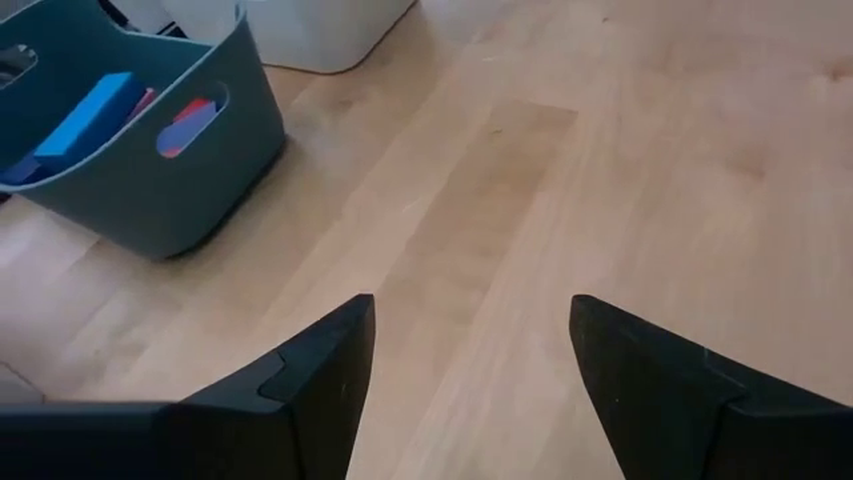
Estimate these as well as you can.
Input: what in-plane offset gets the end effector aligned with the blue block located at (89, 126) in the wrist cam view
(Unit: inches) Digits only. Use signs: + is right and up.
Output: -8.4, 1.4
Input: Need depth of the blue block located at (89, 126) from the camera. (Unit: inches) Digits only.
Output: 10.0
